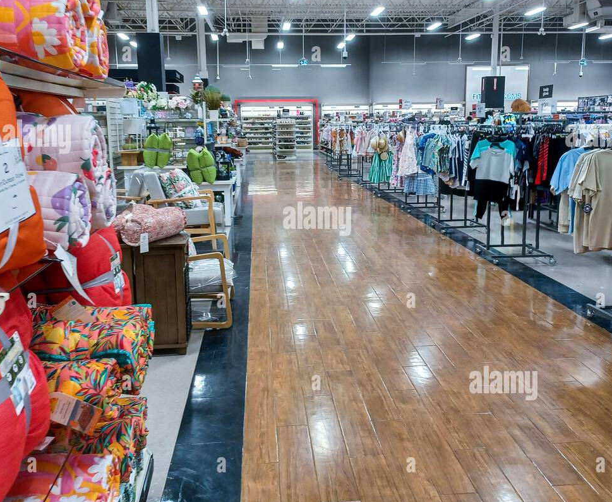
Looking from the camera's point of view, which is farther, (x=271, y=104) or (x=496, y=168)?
(x=271, y=104)

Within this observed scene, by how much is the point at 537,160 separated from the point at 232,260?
11.8ft

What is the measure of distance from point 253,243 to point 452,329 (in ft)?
12.6

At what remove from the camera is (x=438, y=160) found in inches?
308

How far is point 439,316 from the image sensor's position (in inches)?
187

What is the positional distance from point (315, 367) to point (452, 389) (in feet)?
2.97

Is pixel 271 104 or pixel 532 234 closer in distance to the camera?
pixel 532 234

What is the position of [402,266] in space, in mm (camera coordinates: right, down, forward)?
(1082, 174, 6399)

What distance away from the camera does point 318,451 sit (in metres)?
2.81

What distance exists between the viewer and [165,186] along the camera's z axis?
542cm

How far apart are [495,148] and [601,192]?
1.65 m

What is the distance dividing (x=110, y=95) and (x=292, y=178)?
1397 cm

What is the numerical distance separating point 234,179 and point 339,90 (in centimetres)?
1907

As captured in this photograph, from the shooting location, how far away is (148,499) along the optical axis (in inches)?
95.9

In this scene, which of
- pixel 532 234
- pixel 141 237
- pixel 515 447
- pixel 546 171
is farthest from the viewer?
pixel 532 234

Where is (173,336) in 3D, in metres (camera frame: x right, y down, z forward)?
(-0.93, 0.60, 4.02)

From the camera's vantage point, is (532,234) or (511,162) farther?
(532,234)

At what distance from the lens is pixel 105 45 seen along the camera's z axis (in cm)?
178

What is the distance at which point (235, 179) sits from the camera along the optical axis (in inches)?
343

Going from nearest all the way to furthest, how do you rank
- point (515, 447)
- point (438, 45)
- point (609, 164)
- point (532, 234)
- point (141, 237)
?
point (515, 447) → point (141, 237) → point (609, 164) → point (532, 234) → point (438, 45)

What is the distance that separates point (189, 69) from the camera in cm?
2473

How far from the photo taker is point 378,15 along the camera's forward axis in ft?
66.6

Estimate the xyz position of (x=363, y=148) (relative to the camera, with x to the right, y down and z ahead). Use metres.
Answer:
(1.30, -2.31, 12.82)
